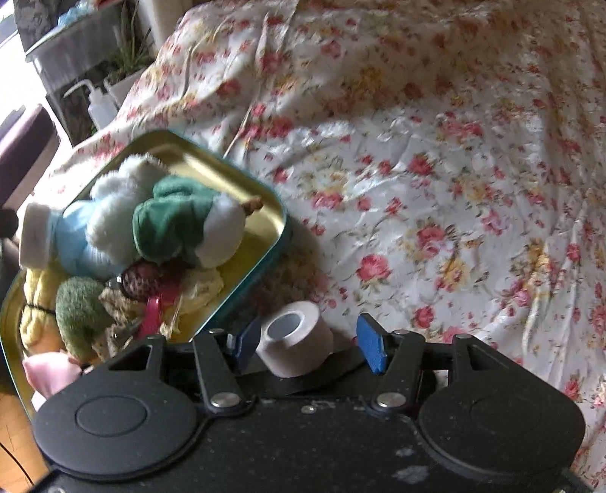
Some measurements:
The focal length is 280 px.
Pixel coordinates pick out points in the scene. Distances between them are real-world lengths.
**Question:** How far is the spot at pixel (354, 121) to the spot at pixel (206, 165)? Roughly is fine.
**Answer:** 15 centimetres

**Question:** Is the camera closer to the spot at pixel (203, 107) than to the spot at pixel (475, 398)? Yes or no?
**Answer:** no

**Question:** How far back from the lens is the spot at pixel (206, 165)? Roughly is fine.
**Answer:** 24 centimetres

**Question:** depth from camera for the spot at pixel (499, 160)
Roughly is fine.
**Answer:** 24 centimetres

**Question:** Looking at this photo, what's the depth of the spot at pixel (354, 121)? Roughly is fine.
**Answer:** 26 centimetres

